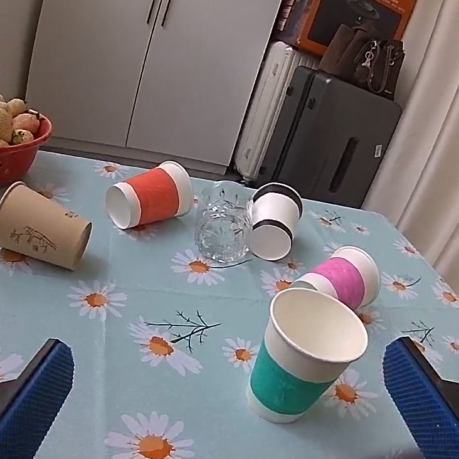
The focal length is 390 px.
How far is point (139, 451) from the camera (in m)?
0.230
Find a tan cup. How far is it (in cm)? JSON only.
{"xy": [41, 227], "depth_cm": 33.3}
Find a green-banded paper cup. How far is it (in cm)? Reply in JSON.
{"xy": [308, 355], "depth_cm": 23.6}
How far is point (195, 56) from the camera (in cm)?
156.3
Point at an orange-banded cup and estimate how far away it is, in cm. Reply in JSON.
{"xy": [151, 195], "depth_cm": 45.1}
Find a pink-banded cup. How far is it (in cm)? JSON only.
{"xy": [342, 277], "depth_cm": 39.4}
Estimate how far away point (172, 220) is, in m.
0.516
